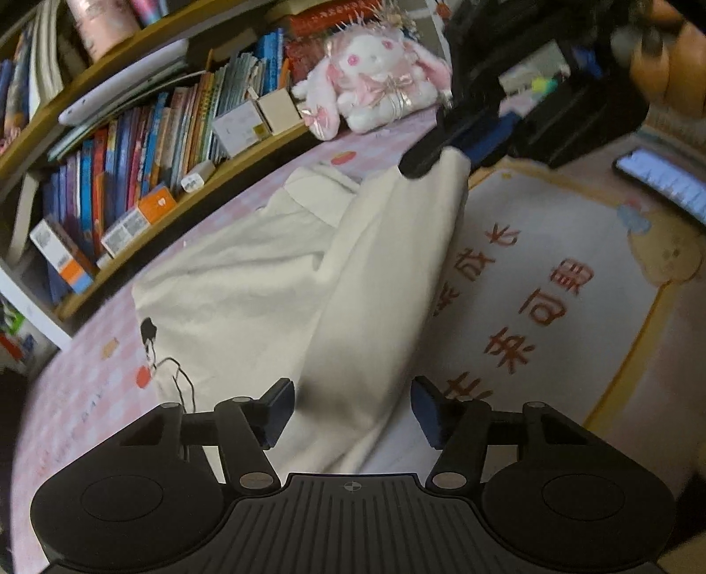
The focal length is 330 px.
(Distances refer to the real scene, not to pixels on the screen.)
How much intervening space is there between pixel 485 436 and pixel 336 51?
51.7 centimetres

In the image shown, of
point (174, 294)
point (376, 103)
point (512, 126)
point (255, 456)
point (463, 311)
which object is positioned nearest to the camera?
point (255, 456)

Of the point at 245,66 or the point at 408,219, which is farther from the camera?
the point at 245,66

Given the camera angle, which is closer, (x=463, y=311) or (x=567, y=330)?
(x=567, y=330)

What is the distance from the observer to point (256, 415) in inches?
4.13

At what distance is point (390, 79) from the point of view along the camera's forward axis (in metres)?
0.402

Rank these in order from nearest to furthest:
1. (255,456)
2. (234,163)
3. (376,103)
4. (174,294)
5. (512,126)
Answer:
(255,456) < (512,126) < (174,294) < (376,103) < (234,163)

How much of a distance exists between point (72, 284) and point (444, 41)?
2.697 feet

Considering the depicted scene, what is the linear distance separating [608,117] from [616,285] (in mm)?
105

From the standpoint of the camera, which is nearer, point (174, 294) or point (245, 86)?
point (174, 294)

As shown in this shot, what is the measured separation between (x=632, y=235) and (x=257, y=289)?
292 mm

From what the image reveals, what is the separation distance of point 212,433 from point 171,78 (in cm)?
52.7

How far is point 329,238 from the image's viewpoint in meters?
0.253

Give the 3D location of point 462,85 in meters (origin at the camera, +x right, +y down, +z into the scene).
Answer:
(0.046, -0.092, 0.111)

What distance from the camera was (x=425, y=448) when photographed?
0.147 metres

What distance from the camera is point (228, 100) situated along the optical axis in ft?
1.506

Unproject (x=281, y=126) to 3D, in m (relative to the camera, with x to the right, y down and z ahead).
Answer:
(-0.124, -0.301, 0.496)

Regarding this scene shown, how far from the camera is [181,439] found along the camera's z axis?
73mm

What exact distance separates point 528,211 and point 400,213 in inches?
6.05

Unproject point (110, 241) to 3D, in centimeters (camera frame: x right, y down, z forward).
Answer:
(-39.7, -10.0, 42.3)

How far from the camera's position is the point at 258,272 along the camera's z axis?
0.252 meters

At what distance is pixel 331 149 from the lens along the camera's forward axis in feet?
1.505

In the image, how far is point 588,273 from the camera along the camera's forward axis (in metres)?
0.175
